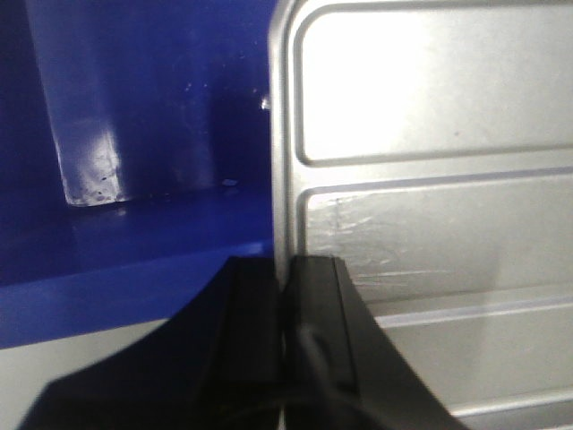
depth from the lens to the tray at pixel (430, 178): 121 mm
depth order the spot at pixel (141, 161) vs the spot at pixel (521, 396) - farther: the spot at pixel (141, 161)
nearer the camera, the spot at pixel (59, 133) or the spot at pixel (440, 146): the spot at pixel (440, 146)
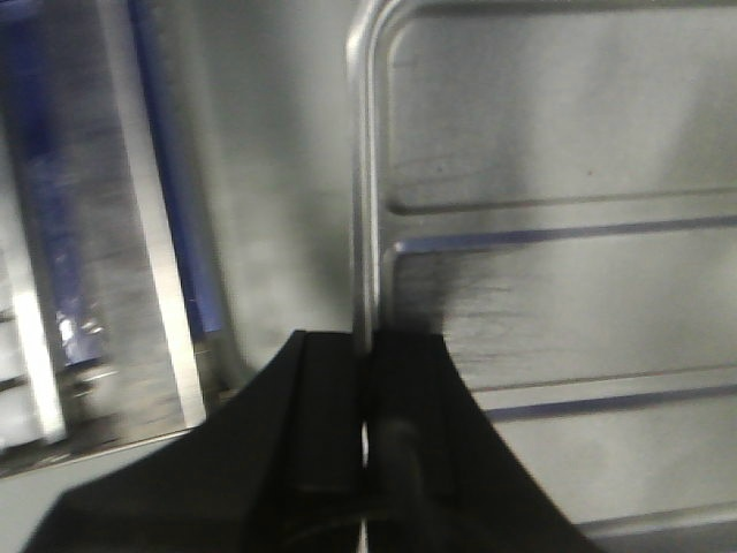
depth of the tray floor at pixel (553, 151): 119 mm
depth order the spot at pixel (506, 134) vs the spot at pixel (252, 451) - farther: the spot at pixel (506, 134)
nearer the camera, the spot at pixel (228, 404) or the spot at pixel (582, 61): the spot at pixel (228, 404)
